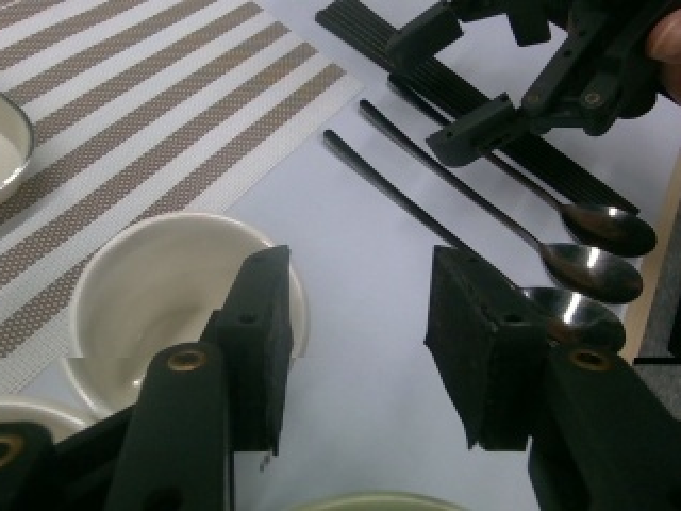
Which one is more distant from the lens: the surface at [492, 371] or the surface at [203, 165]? The surface at [203, 165]
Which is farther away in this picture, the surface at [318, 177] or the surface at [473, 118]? The surface at [318, 177]
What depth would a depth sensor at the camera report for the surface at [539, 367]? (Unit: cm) 7.0cm
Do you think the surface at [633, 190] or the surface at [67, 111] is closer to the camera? The surface at [67, 111]
